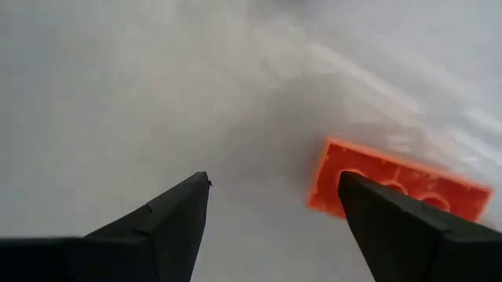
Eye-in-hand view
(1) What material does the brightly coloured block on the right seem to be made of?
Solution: It seems to be made of plastic.
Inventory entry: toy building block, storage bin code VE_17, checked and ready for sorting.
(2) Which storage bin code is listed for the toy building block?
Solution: VE_17
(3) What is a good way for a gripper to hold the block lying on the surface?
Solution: Squeeze its opposite outer sides gently.
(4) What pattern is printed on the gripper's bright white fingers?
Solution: The gripper's fingers are black, not white, and no printed pattern is visible on them.
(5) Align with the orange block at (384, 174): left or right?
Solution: Right.
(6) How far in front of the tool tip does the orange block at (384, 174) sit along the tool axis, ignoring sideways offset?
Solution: About 1.0 cm.
